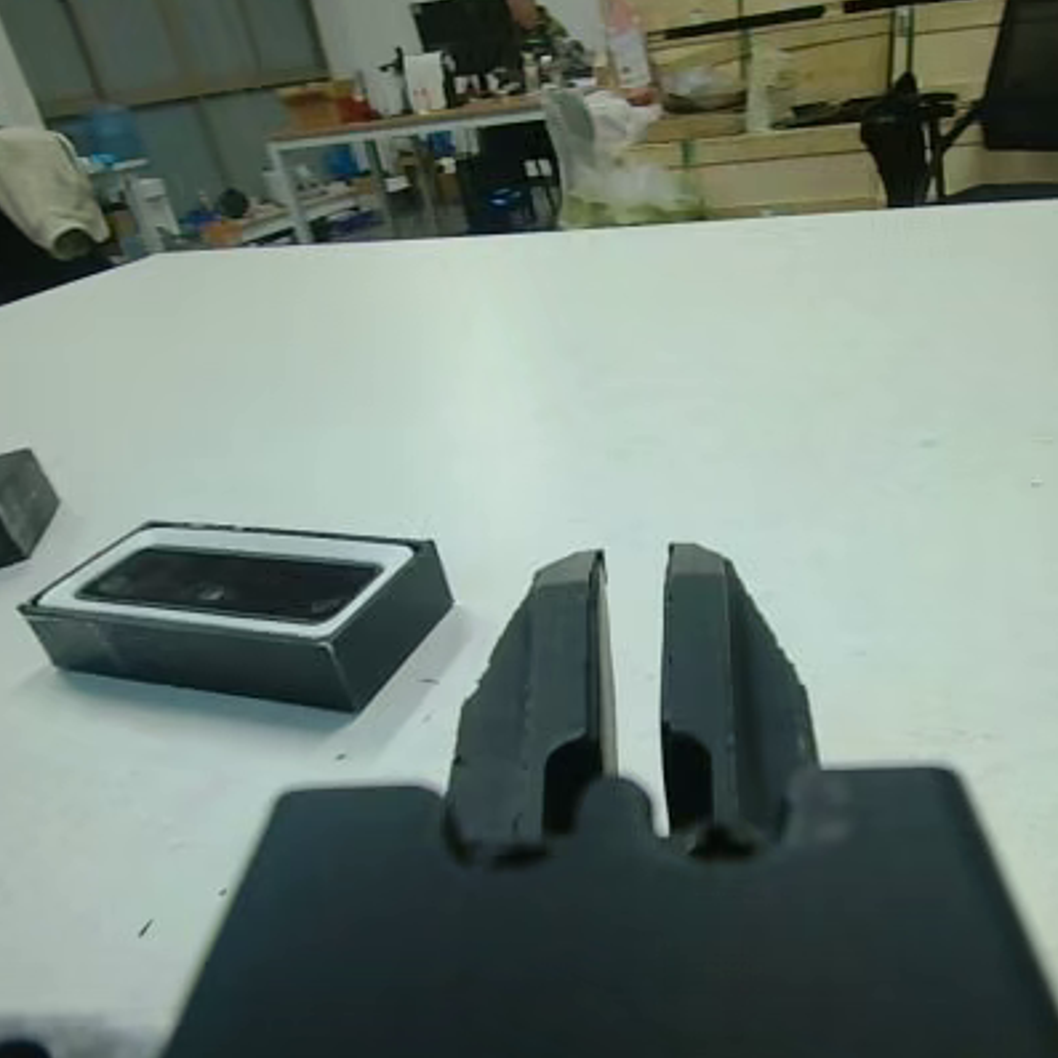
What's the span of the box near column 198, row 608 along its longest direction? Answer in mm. 111 millimeters.
